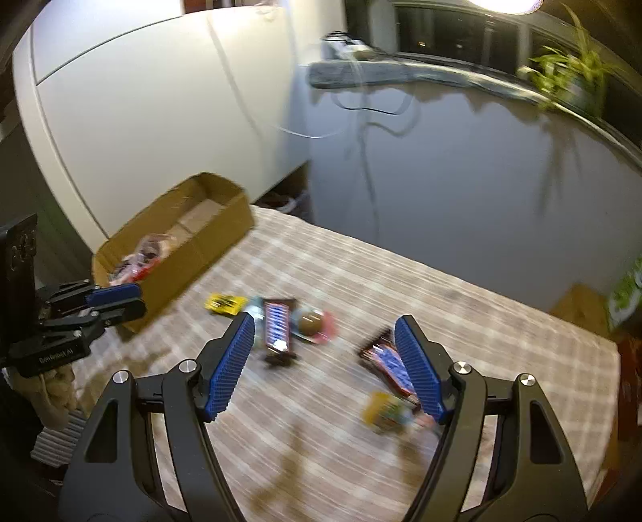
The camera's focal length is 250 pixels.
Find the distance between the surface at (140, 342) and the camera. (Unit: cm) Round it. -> 24cm
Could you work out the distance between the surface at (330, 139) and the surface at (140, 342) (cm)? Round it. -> 69cm
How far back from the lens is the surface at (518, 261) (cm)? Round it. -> 56cm
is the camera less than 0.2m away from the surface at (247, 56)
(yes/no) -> no
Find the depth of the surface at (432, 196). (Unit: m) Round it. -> 0.62m
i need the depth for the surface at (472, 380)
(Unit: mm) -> 61mm
